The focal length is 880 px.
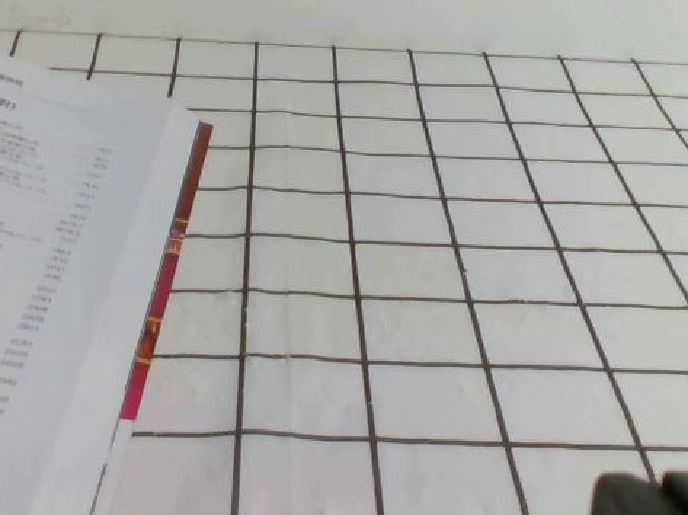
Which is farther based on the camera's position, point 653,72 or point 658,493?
point 653,72

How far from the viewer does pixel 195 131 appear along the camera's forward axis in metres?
0.46

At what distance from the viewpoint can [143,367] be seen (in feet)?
1.12

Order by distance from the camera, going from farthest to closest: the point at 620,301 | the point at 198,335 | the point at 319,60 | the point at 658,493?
the point at 319,60 → the point at 620,301 → the point at 198,335 → the point at 658,493

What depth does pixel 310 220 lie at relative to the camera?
0.43 meters

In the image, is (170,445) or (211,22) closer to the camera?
(170,445)

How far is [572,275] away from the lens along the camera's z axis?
0.42 meters

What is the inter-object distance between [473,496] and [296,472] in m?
0.06

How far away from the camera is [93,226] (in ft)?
1.27

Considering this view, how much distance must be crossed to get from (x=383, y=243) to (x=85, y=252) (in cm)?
13.9

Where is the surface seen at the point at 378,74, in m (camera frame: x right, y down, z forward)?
(0.022, -0.114, 0.562)

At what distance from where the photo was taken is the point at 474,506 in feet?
1.01

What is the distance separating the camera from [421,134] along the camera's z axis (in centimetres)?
51.0

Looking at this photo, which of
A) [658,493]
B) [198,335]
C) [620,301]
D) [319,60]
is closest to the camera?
[658,493]

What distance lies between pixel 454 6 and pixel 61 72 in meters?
0.25

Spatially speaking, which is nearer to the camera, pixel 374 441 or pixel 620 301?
pixel 374 441

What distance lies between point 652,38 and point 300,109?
0.25 meters

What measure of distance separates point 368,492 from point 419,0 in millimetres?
363

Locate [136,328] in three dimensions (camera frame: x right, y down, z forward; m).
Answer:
(-0.083, 0.028, 0.347)

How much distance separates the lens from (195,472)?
12.03 inches

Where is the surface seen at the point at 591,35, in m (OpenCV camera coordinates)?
(0.161, -0.144, 0.597)

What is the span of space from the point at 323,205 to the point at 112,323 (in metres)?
0.14

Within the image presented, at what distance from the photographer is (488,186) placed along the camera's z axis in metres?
0.47
